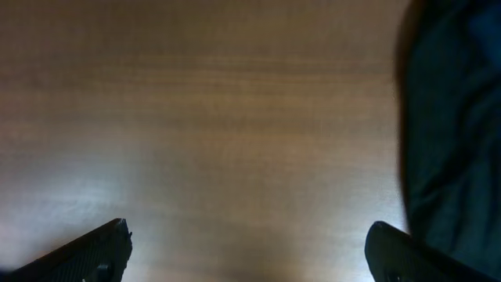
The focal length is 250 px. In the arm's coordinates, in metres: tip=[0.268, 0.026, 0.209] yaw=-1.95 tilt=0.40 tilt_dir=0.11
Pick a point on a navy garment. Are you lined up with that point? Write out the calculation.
Navy garment: pixel (452, 75)
Where the gripper would land: (284, 155)
Error right in the image ≈ 0.166 m
Error up in the image ≈ 0.088 m
Image right, in the arm's axes = (cos(yaw), sin(yaw)) = (cos(-1.95), sin(-1.95)) = (-0.370, -0.929)
Image up, in the arm's axes = (-sin(yaw), cos(yaw)) = (0.929, -0.370)
Move = error right × image right + error up × image up = 0.166 × (-0.370, -0.929) + 0.088 × (0.929, -0.370) = (0.020, -0.187) m
Goal = tip + move = (0.268, 0.026) + (0.020, -0.187) = (0.288, -0.161) m
Length of the move = √(0.020² + (-0.187)²) = 0.188 m
Lined up (within 0.02 m)? 0.188 ≥ 0.02, so no
